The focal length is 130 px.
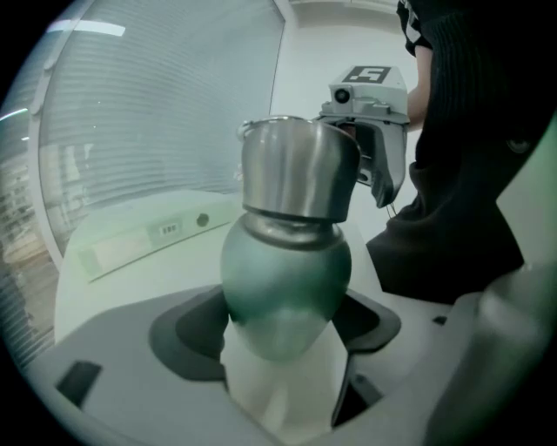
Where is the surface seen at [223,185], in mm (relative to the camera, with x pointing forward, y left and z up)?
(625, 284, 186)

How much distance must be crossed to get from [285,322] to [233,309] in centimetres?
3.7

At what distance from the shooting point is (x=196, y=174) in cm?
47.1

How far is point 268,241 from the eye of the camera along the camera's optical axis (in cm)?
6.5

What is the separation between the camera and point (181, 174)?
0.41 meters

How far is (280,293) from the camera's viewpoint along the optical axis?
0.204ft

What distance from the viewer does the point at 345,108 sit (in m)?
0.11

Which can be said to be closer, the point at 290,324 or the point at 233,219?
the point at 290,324

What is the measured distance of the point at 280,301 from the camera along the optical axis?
0.06 meters

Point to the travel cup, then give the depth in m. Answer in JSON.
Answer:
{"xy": [285, 279], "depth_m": 0.061}

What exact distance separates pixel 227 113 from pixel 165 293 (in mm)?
704

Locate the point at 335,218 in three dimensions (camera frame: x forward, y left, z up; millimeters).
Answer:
(67, -30, 2)

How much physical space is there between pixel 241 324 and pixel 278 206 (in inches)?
3.63

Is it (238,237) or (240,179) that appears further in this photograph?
(240,179)

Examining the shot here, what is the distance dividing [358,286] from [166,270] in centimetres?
27.2

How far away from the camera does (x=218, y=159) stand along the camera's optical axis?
0.54 meters

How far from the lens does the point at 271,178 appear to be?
0.06 meters

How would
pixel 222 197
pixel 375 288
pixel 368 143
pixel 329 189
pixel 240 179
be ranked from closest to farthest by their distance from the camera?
pixel 329 189 → pixel 368 143 → pixel 375 288 → pixel 222 197 → pixel 240 179
